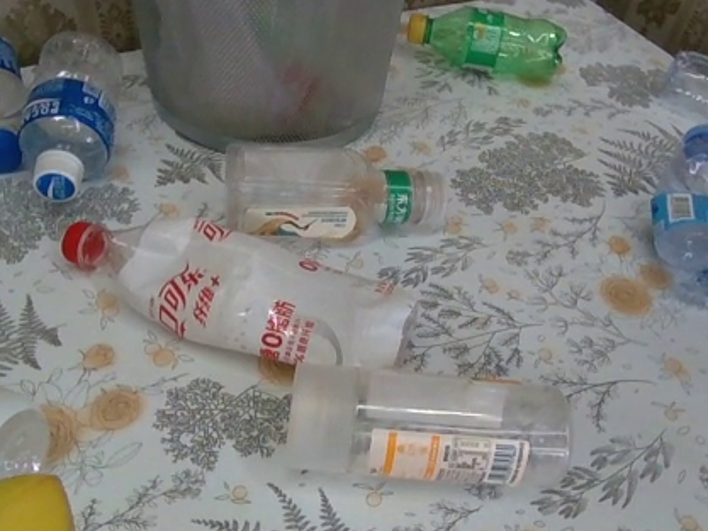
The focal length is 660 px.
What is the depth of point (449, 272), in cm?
49.6
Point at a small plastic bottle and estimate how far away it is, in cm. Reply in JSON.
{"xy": [68, 117], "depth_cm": 46.3}
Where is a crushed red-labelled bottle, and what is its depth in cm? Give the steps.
Position in the image: (219, 287)
Endpoints: (217, 346), (252, 237)
Span in pixels = √((252 - 217)² + (346 - 237)²) = 114 px
Real span ≈ 7.4 cm
Distance = focal length · real span / span in pixels = 660 · 7.4 / 114 = 42.8 cm
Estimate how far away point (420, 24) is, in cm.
67.9
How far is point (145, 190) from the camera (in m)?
0.51
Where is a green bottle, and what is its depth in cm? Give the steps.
Position in the image: (472, 38)
Endpoints: (480, 67), (491, 11)
Span in pixels = √((491 - 480)² + (67 - 11)²) = 57 px
Real span ≈ 5.6 cm
Distance = focal length · real span / span in pixels = 660 · 5.6 / 57 = 64.8 cm
